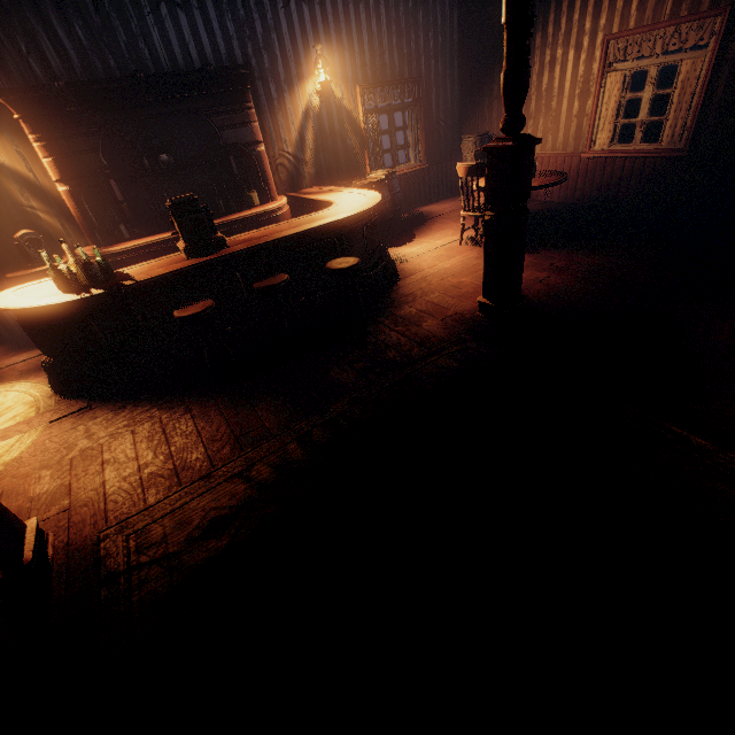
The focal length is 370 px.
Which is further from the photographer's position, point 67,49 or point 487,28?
point 487,28

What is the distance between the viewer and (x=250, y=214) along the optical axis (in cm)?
605

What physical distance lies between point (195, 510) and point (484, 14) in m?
9.65

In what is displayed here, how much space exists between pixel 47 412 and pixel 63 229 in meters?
3.30

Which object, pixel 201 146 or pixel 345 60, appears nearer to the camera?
pixel 201 146

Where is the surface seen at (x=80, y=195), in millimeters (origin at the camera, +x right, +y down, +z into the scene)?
(-3978, -2383, 5102)

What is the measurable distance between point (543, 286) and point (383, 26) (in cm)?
608

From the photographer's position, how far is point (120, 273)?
4082 millimetres

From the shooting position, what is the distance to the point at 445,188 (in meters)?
9.03

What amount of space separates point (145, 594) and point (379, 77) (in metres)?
8.68

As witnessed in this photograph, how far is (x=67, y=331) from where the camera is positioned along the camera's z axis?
381 cm

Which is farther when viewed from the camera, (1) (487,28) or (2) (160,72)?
(1) (487,28)

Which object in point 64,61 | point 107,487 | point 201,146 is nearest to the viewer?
point 107,487

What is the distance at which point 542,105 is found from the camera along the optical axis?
691 centimetres

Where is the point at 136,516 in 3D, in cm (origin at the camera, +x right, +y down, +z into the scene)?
(-159, 102, 253)

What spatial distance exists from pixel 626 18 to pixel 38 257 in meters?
9.10

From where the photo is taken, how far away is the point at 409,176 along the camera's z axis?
8.33 meters

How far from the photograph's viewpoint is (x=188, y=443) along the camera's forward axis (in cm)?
308

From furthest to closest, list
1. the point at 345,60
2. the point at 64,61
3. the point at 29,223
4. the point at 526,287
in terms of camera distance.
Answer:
the point at 345,60, the point at 29,223, the point at 64,61, the point at 526,287

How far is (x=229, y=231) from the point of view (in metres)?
5.96

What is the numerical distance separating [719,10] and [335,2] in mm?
5494

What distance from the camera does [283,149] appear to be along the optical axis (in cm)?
669

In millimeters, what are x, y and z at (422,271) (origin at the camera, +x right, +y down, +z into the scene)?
(807, -1419, 5438)
